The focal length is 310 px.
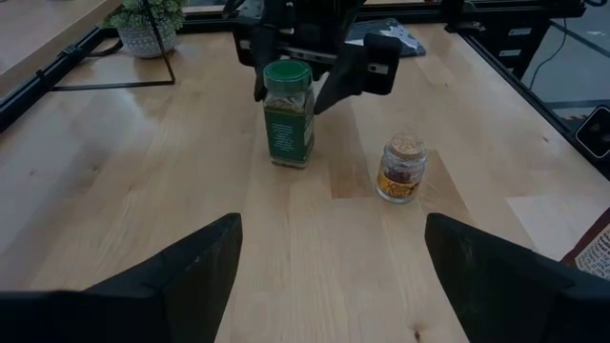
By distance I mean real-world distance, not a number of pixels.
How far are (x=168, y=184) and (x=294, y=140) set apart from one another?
0.14m

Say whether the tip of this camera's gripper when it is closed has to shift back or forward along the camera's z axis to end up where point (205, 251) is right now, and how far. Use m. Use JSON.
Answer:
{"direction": "back", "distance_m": 0.031}

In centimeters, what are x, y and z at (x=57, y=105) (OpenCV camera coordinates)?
(-36.5, -10.2, 44.6)

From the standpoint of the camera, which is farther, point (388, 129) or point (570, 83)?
point (570, 83)

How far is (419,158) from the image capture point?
26.9 centimetres

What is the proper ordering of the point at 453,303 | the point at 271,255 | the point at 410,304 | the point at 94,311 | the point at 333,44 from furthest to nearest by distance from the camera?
1. the point at 333,44
2. the point at 271,255
3. the point at 410,304
4. the point at 453,303
5. the point at 94,311

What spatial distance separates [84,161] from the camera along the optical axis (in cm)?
35.5

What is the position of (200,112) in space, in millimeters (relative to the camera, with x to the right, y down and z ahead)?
(-146, -85, 421)

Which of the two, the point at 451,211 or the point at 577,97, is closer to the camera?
the point at 451,211

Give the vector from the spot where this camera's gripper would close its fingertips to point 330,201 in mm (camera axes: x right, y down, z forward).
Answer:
(12, 7, 193)

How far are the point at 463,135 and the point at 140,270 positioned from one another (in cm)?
38.3

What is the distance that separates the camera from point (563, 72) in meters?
2.08

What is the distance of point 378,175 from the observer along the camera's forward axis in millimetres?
302

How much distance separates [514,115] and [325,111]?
24.6cm

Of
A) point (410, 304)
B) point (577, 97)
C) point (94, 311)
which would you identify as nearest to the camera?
point (94, 311)

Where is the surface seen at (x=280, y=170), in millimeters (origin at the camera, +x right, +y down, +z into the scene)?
(-29, -5, 335)

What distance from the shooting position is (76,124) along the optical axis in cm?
41.1

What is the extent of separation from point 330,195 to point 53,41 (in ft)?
0.89

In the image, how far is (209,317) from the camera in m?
0.08

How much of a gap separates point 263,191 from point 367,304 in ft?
0.48

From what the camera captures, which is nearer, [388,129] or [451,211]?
[451,211]

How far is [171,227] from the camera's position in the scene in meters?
0.28

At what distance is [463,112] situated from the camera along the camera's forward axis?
0.41m

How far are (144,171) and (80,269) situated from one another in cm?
11.9

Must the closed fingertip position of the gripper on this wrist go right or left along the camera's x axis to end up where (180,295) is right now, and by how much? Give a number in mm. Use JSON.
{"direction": "left", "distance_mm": 38}

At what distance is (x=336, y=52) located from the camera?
31.2 cm

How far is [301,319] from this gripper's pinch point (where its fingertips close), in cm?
14.2
